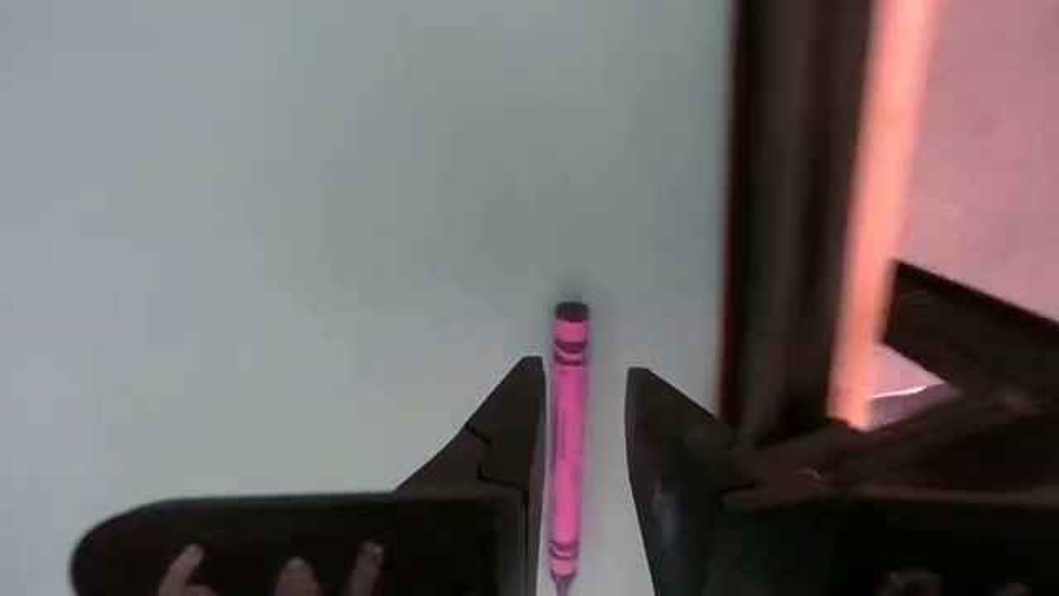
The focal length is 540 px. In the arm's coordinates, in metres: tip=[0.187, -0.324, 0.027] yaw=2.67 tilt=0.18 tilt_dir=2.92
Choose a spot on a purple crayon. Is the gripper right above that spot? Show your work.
Purple crayon: pixel (571, 312)
Where the gripper would land: (560, 341)
Offset right in the picture ~ 0.003 m
Offset up in the picture ~ 0.007 m
Picture right, in the arm's axes = (cos(yaw), sin(yaw)) = (cos(2.67), sin(2.67)) = (-0.891, 0.454)
Picture up, in the arm's axes = (-sin(yaw), cos(yaw)) = (-0.454, -0.891)
Move = offset right * picture right + offset up * picture up = 0.003 * (-0.891, 0.454) + 0.007 * (-0.454, -0.891) = (-0.006, -0.005) m
Goal = tip + move = (0.187, -0.324) + (-0.006, -0.005) = (0.181, -0.329) m
Distance to move = sqrt((-0.006)**2 + (-0.005)**2) = 0.008 m
Lined up (within 0.02 m)? 0.008 < 0.02, so yes
